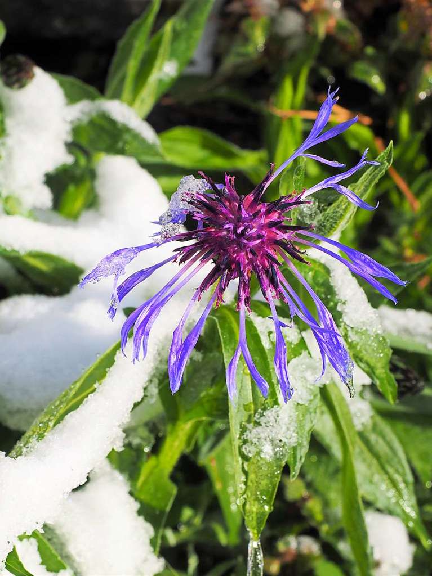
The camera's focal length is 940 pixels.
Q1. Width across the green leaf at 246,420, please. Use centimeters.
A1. 1cm

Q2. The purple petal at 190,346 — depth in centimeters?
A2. 16cm

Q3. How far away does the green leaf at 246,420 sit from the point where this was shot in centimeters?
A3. 18cm

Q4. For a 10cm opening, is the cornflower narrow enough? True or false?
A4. true

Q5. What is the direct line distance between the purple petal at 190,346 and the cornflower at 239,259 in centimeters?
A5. 2cm

